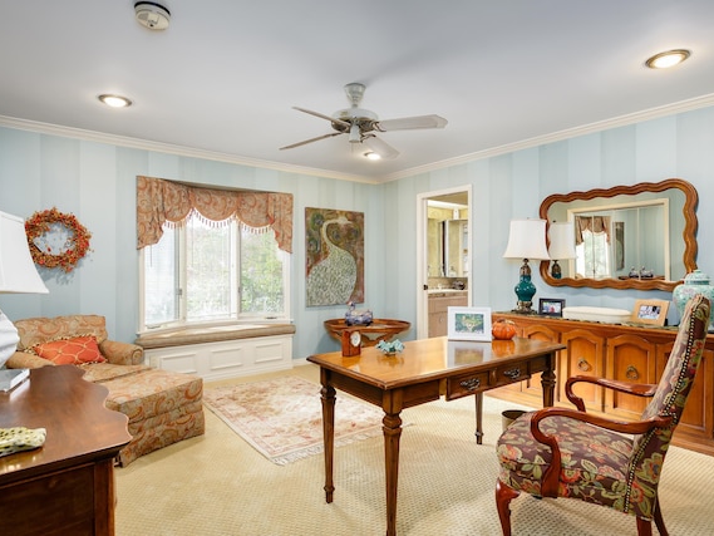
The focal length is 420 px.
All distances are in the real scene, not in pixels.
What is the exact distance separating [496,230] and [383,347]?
2693mm

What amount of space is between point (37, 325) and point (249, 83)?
2694 millimetres

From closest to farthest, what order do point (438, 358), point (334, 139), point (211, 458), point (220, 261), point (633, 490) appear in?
1. point (633, 490)
2. point (438, 358)
3. point (211, 458)
4. point (334, 139)
5. point (220, 261)

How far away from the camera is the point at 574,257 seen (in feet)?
12.7

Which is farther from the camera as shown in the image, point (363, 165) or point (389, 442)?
point (363, 165)

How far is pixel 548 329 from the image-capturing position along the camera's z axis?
142 inches

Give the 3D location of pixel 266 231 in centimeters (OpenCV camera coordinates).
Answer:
(-113, -46, 530)

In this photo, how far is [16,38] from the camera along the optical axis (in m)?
2.39

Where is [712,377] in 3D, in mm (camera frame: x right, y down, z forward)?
(2352, 722, 2735)

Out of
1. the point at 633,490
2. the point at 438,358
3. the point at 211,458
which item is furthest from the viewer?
the point at 211,458

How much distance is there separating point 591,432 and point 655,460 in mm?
367

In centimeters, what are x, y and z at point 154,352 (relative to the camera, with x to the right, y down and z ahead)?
(-205, 85, 433)

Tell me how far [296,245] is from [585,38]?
151 inches

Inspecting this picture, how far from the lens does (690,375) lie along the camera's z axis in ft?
5.27

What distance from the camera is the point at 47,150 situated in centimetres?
388

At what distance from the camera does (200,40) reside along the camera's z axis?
7.83 ft

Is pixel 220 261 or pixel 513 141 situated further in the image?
pixel 220 261

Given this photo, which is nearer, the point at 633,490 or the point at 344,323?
the point at 633,490

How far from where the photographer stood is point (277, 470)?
2647 mm

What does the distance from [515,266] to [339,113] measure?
8.58ft

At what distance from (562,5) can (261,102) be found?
2124 mm

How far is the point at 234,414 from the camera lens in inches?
143

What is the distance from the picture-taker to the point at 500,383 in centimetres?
226
